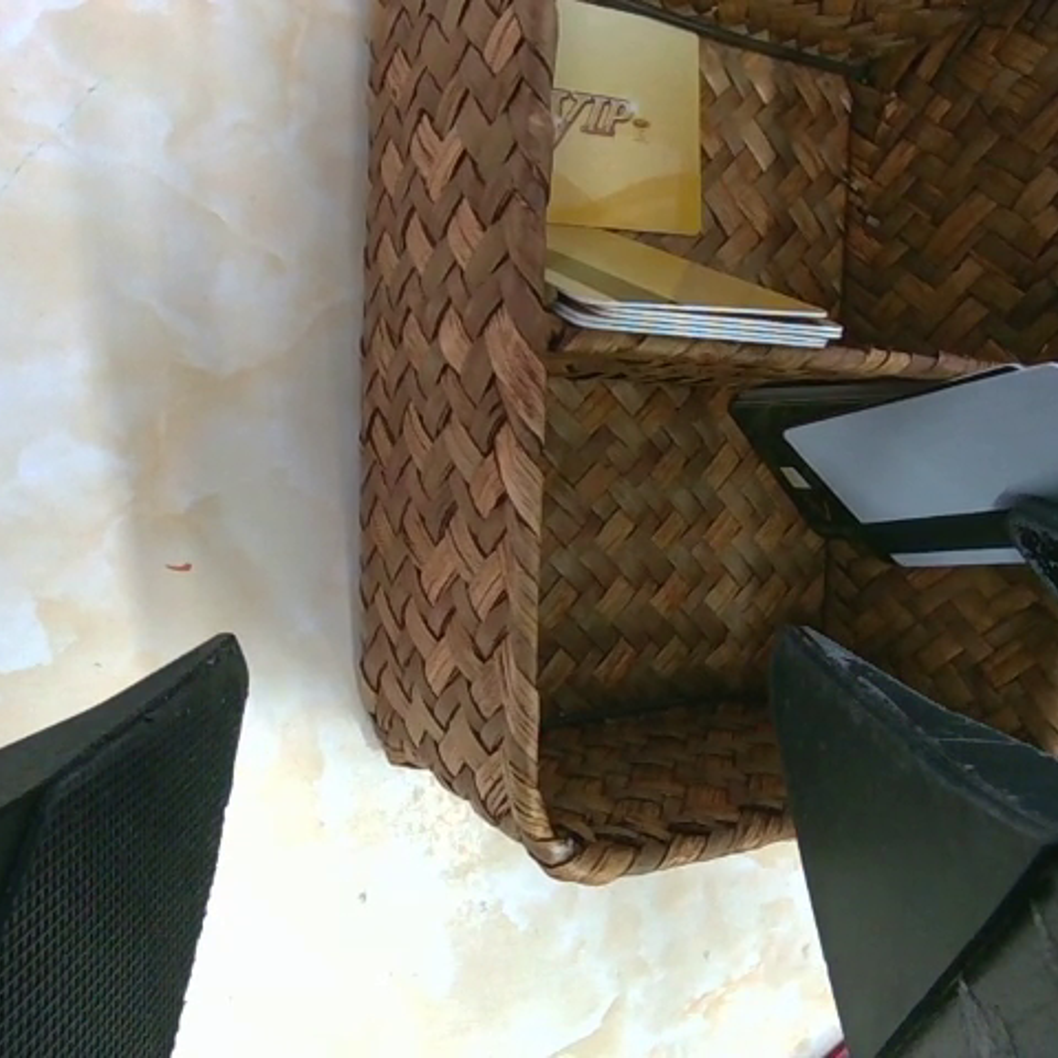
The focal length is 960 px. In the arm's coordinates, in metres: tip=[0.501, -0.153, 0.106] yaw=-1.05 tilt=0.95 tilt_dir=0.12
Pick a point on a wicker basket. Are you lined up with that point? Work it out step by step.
Wicker basket: pixel (1021, 177)
Where the gripper would land, going straight down: (367, 611)
Gap right in the picture ≈ 0.150 m
Gap up in the picture ≈ 0.105 m
Picture right, in the arm's axes = (cos(yaw), sin(yaw)) = (cos(-1.05), sin(-1.05)) = (0.498, -0.867)
Picture up, in the arm's axes = (-sin(yaw), cos(yaw)) = (0.867, 0.498)
Move = gap right * picture right + gap up * picture up = 0.150 * (0.498, -0.867) + 0.105 * (0.867, 0.498) = (0.166, -0.078) m
Goal = tip + move = (0.501, -0.153) + (0.166, -0.078) = (0.667, -0.231) m
Distance to move = sqrt(0.166^2 + (-0.078)^2) = 0.183 m
Lined up (within 0.02 m)? 0.183 >= 0.02, so no
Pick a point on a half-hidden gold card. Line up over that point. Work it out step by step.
Half-hidden gold card: pixel (624, 98)
Where the gripper would land, going straight down: (367, 611)
Gap right in the picture ≈ 0.073 m
Gap up in the picture ≈ 0.129 m
Picture right, in the arm's axes = (cos(yaw), sin(yaw)) = (cos(-1.05), sin(-1.05)) = (0.498, -0.867)
Picture up, in the arm's axes = (-sin(yaw), cos(yaw)) = (0.867, 0.498)
Move = gap right * picture right + gap up * picture up = 0.073 * (0.498, -0.867) + 0.129 * (0.867, 0.498) = (0.148, 0.001) m
Goal = tip + move = (0.501, -0.153) + (0.148, 0.001) = (0.649, -0.152) m
Distance to move = sqrt(0.148^2 + 0.001^2) = 0.148 m
Lined up already (within 0.02 m)? 0.148 >= 0.02, so no
